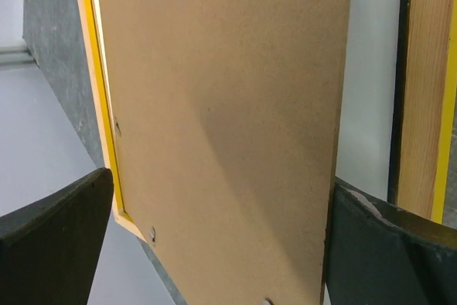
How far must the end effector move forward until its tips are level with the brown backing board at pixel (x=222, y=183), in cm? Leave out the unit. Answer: 1.0
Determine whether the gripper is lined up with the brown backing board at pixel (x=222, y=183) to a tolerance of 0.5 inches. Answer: No.
